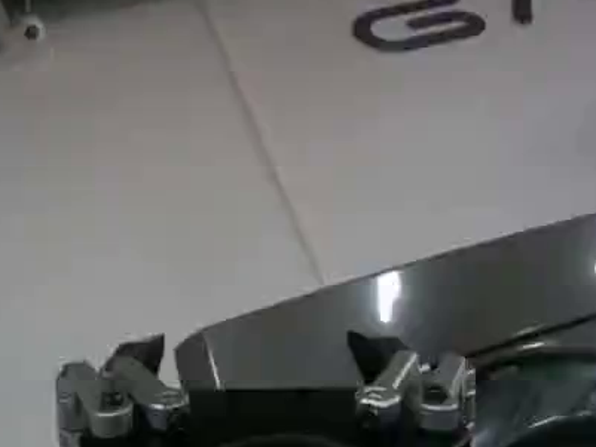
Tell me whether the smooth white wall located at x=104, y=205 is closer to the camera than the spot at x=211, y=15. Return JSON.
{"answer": true}

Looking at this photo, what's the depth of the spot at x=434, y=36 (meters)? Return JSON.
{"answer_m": 2.100}

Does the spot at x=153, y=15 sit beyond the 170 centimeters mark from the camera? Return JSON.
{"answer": true}

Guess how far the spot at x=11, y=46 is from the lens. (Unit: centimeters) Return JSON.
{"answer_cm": 207.2}

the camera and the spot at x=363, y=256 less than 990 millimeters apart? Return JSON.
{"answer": false}

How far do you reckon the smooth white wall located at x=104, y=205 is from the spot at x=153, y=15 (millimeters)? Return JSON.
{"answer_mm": 1136}

